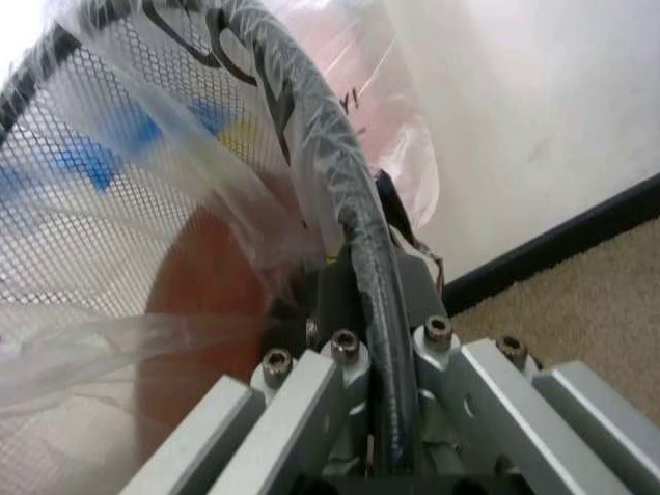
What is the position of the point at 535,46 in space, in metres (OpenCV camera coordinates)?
(0.225, -0.164, 0.366)

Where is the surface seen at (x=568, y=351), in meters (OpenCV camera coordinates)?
(0.311, 0.102, 0.436)

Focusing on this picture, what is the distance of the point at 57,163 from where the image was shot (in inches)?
6.45

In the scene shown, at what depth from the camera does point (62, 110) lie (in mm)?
151

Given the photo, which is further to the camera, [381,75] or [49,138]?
[381,75]

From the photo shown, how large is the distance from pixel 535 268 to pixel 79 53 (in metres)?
0.555

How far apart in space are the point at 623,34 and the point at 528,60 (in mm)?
101

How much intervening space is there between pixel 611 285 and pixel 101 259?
0.575 metres

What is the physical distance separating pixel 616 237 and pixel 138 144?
1.951 feet

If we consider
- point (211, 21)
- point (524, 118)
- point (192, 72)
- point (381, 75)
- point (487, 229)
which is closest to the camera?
point (211, 21)

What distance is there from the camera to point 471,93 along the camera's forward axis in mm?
384

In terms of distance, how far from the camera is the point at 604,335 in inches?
16.75

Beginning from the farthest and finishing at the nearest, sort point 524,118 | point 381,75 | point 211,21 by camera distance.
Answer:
point 524,118
point 381,75
point 211,21

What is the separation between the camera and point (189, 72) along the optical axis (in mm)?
140

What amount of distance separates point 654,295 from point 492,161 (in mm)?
238

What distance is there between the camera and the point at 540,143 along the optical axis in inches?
16.43

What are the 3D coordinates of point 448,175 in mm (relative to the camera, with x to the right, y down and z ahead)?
(151, -68, 429)

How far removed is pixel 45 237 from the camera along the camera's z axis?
0.175 meters

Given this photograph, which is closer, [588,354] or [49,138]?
[49,138]

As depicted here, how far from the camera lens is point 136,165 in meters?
0.174

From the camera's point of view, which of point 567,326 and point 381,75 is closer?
point 381,75

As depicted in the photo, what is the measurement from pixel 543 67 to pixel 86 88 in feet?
1.404

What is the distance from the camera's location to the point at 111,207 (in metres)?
0.181
